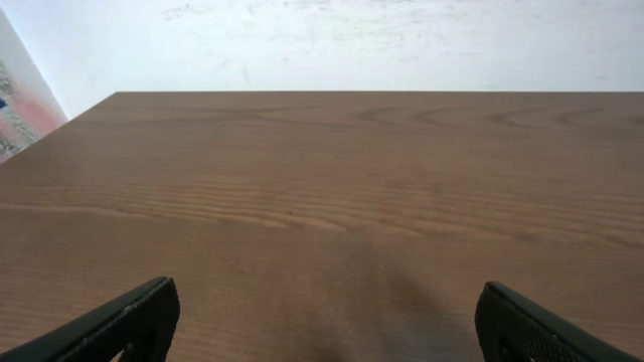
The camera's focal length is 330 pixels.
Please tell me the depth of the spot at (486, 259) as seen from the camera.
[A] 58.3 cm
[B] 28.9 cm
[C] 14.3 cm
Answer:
B
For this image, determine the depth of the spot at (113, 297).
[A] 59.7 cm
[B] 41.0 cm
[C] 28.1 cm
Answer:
C
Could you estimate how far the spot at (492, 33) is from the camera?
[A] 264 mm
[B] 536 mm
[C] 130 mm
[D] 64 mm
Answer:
B
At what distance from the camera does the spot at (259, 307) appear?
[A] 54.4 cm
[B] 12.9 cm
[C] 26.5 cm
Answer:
C
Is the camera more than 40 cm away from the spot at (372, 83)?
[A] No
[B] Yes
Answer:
B
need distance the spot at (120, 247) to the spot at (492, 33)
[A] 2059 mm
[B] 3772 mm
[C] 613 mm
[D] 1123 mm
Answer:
C
